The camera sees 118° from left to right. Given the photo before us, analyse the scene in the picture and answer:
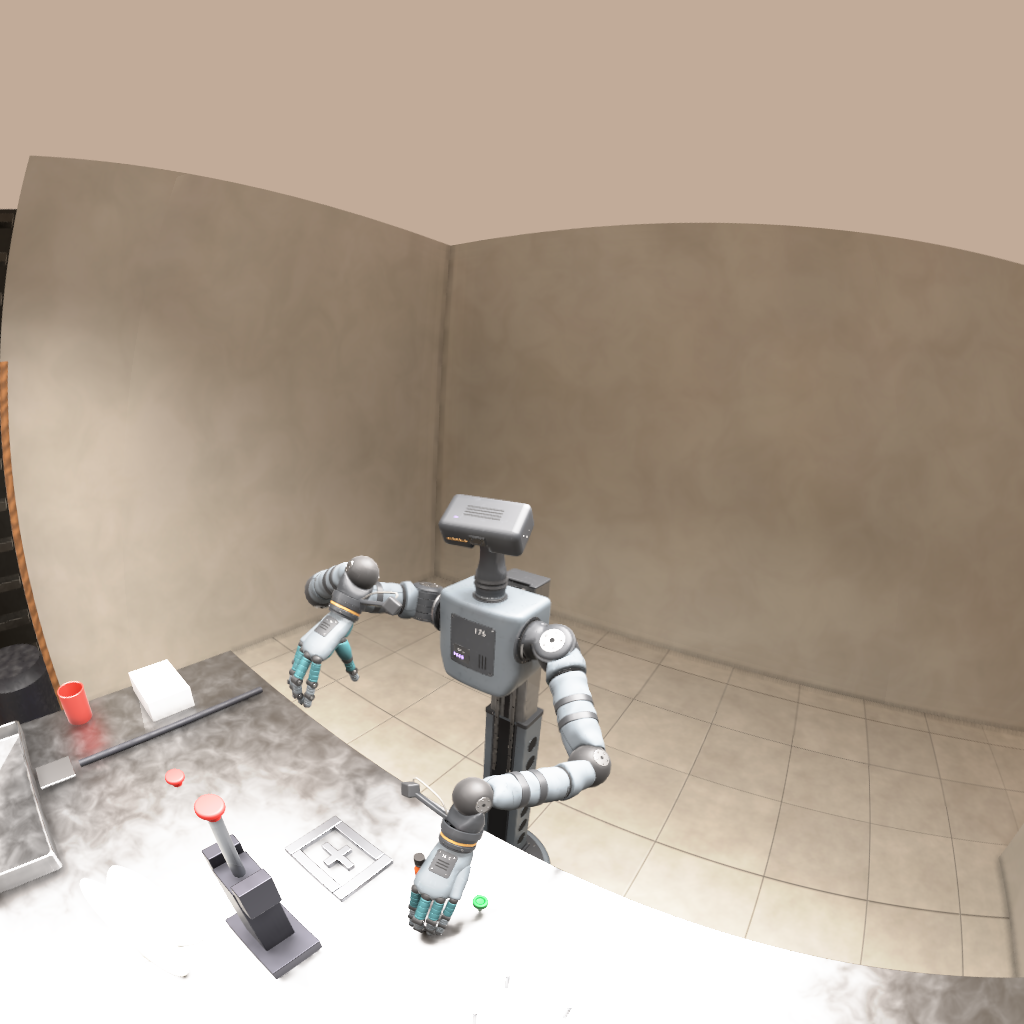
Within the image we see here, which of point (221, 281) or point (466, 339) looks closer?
point (221, 281)

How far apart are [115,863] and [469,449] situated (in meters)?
3.774

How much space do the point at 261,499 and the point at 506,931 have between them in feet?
9.597

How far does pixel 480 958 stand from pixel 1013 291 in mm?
3849

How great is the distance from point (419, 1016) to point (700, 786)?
79.16 inches

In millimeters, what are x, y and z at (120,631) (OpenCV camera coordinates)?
(-2252, 687, 2175)

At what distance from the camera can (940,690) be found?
7.512 ft

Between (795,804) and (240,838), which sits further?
(795,804)

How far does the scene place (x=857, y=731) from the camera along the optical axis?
2307mm

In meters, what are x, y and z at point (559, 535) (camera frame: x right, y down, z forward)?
(0.362, 0.179, 3.765)

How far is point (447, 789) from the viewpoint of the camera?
1.997 metres

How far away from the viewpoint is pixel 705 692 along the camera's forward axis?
285.0cm

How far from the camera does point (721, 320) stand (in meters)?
2.823

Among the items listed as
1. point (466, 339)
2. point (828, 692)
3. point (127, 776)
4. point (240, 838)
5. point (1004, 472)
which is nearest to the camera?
point (240, 838)

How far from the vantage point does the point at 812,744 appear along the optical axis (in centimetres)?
225.4

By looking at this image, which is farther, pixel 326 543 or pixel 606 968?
pixel 326 543

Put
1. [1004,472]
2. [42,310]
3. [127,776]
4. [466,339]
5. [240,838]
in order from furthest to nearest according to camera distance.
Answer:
1. [466,339]
2. [1004,472]
3. [42,310]
4. [127,776]
5. [240,838]

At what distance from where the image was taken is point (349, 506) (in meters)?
3.575

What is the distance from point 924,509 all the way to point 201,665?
11.883 feet

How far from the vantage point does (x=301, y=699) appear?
0.772 meters

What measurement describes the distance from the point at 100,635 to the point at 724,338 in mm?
4171

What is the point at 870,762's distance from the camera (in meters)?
2.020

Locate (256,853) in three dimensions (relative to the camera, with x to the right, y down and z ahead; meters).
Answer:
(-0.467, 0.625, 0.672)
